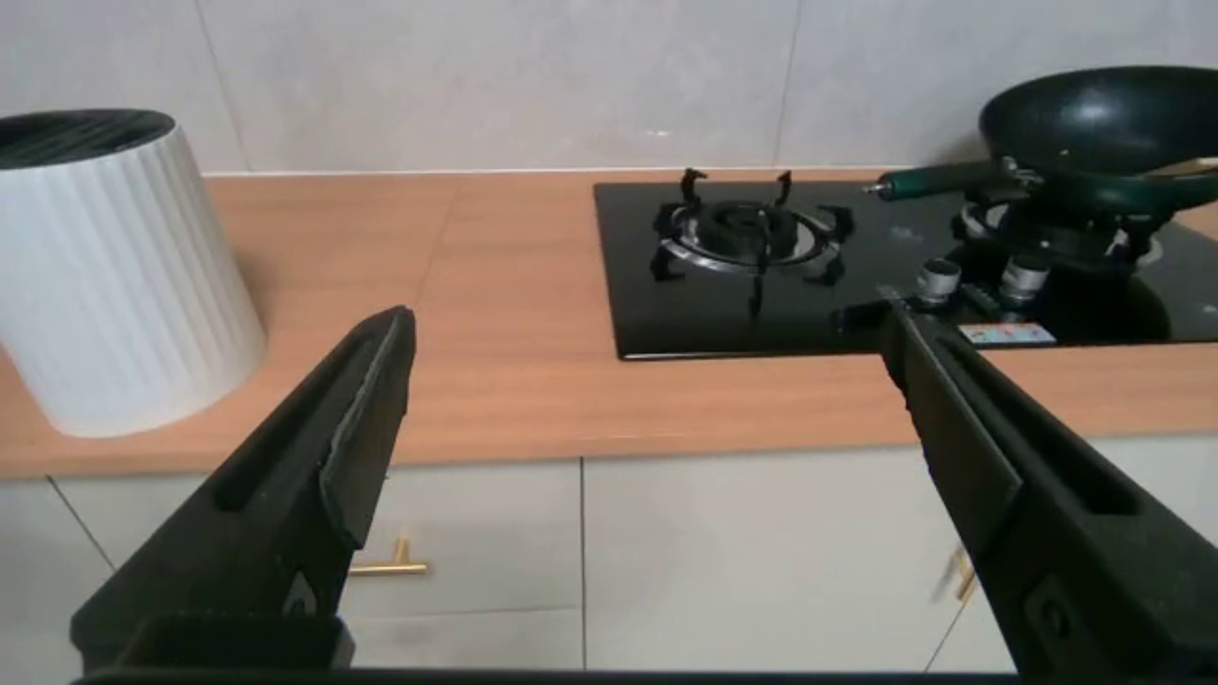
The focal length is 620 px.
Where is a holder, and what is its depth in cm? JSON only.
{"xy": [115, 267], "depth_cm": 38.9}
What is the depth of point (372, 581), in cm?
53.7
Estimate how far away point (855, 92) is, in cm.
87.2
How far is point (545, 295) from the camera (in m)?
0.62
